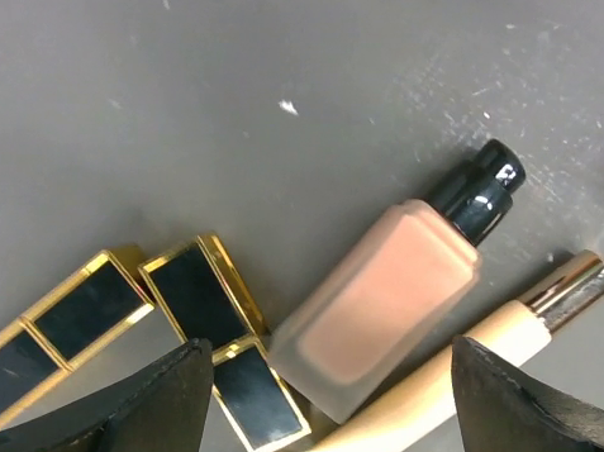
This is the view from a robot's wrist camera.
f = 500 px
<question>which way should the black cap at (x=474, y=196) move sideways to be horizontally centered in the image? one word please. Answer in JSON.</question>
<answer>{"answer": "left"}</answer>
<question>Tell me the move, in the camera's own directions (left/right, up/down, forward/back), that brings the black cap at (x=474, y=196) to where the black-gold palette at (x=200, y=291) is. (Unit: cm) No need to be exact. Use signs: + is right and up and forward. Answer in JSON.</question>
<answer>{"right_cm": -8, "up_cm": -3, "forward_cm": 1}</answer>
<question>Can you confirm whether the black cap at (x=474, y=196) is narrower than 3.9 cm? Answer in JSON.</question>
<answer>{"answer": true}</answer>
